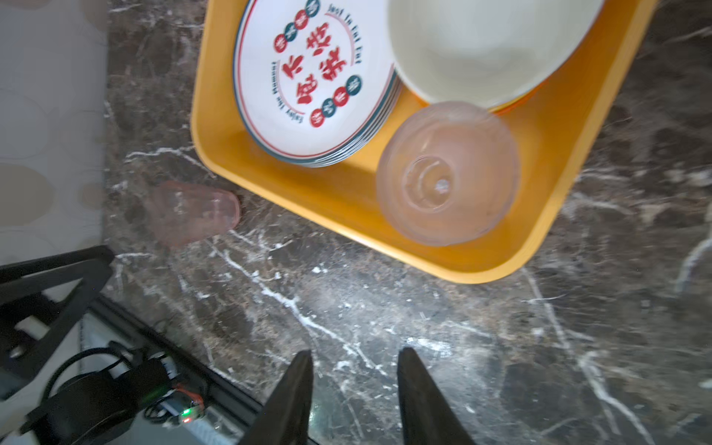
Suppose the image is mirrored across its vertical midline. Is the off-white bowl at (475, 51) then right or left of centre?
Left

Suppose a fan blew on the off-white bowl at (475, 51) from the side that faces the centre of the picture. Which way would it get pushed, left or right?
Right

